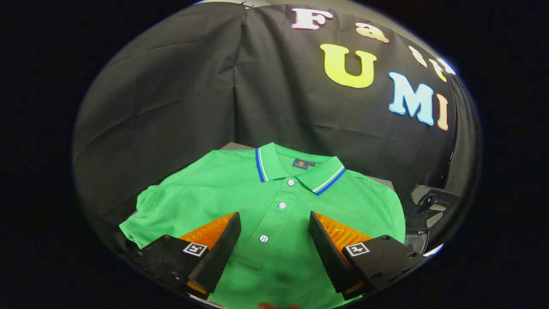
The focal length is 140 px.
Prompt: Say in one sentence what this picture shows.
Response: A fisheye view shows a green polo shirt laid out in front of a black cloth backdrop, with two gripper fingers reaching in from below.

Prompt: Please give distance of the black cloth wall seen at column 171, row 94 from the point at column 291, row 101. (Unit: millimetres) A rough figure will do.
Response: 606 millimeters.

Prompt: Depth of the black cloth wall seen at column 171, row 94 from the viewer? (Unit: millimetres) A rough figure will do.
Response: 404 millimeters.

Prompt: Give an estimate of the distance between the point at column 183, row 192 and the point at column 206, row 174. (Unit: millimetres) A rough figure will do.
Response: 63 millimeters.

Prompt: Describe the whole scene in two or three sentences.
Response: A green polo shirt with blue and white stripes on its collar lies spread out, with two black and orange gripper fingers over its lower part. Behind it hangs a creased black cloth with colourful letters on it, including a yellow U and a blue M. The view is rounded by a wide-angle lens, with dark areas around the edges.

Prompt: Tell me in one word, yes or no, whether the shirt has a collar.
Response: Yes

